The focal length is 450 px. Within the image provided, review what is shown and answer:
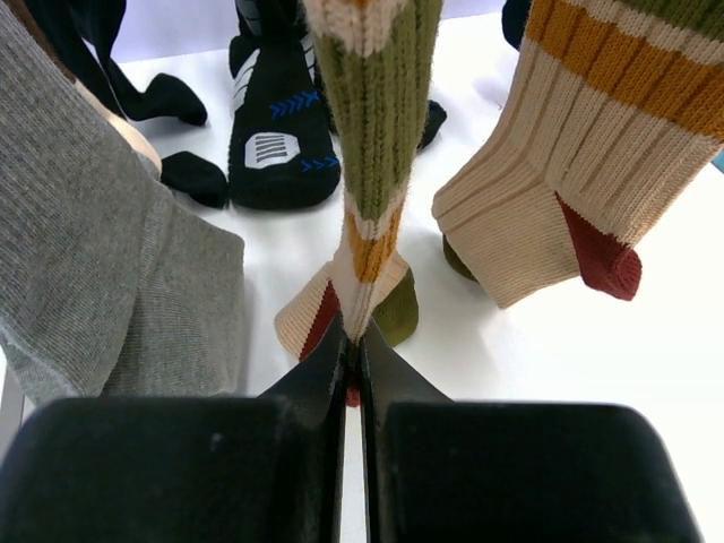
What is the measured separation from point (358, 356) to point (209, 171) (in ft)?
0.90

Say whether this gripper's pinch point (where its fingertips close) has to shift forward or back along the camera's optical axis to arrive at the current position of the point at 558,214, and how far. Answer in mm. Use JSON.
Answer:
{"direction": "forward", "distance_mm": 40}

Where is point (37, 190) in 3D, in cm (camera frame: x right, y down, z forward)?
(-9.6, -2.5, 13.0)

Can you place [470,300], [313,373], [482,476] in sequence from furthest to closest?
[470,300]
[313,373]
[482,476]

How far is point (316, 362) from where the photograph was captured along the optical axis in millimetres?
101

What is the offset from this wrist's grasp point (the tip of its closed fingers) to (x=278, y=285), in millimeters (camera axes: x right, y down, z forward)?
(-52, -11, 140)

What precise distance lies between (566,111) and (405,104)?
0.11m

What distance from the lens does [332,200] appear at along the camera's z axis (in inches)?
13.34

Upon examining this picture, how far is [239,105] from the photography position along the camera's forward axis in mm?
391

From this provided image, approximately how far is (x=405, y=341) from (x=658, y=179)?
157mm

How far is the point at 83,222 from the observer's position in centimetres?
14.6

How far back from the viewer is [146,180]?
17.6 cm

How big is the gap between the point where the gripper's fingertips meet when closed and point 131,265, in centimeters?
8.9

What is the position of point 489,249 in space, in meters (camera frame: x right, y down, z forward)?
(0.064, -0.012, 0.227)

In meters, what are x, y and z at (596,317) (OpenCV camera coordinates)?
(0.143, 0.027, 0.270)

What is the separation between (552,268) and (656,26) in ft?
0.37

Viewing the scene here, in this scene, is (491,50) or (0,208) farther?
(491,50)

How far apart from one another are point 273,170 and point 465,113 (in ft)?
0.65

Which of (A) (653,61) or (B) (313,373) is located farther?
(A) (653,61)

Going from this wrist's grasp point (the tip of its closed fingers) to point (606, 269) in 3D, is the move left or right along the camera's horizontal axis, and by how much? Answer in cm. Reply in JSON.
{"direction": "right", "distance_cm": 9.5}

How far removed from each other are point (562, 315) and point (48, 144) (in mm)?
266

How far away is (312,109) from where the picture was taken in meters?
0.38

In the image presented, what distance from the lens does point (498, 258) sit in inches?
8.93

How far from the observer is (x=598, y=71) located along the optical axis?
0.14 meters

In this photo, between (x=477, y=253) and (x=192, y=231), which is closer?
(x=192, y=231)

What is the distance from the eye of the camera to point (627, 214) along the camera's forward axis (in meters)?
0.15

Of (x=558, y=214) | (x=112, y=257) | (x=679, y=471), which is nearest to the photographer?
(x=112, y=257)
